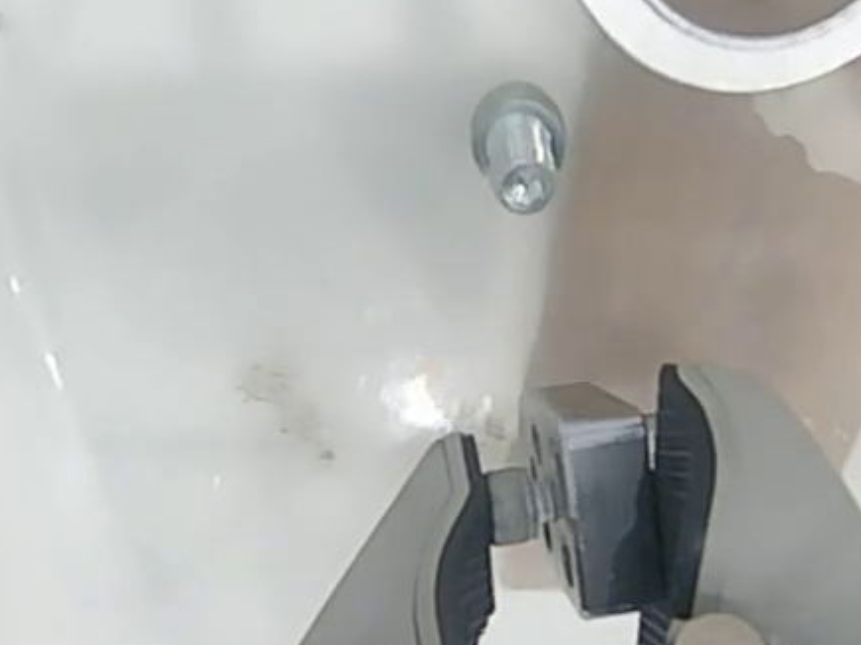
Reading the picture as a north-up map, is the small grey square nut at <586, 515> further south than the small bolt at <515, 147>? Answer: Yes.
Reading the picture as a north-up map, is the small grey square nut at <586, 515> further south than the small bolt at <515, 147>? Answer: Yes.
